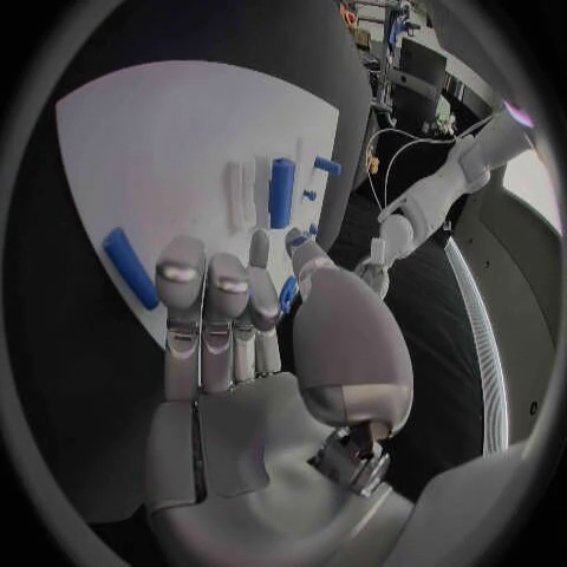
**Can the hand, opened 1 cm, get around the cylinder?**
No

